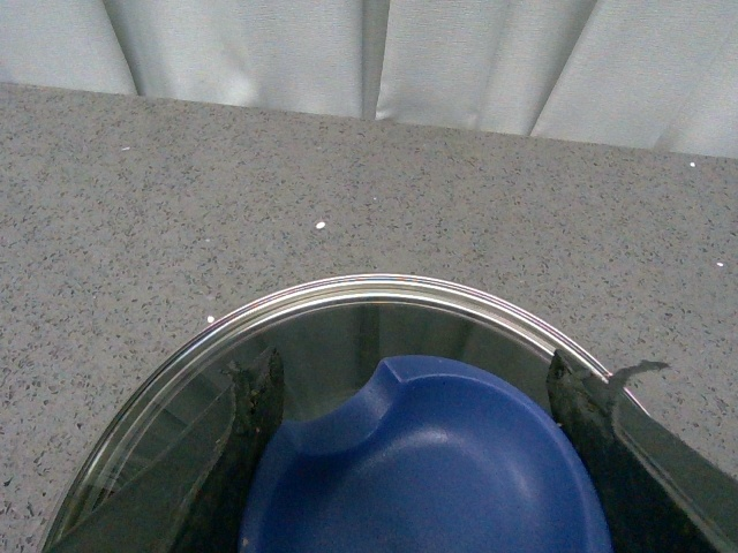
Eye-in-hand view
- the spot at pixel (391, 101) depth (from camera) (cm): 34.4
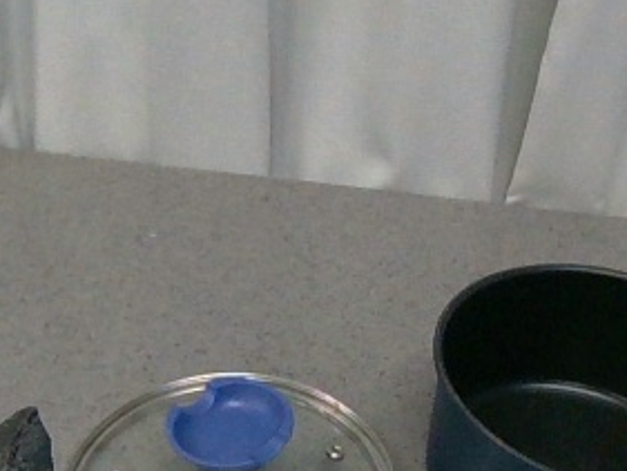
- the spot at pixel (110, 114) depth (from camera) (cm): 74.2
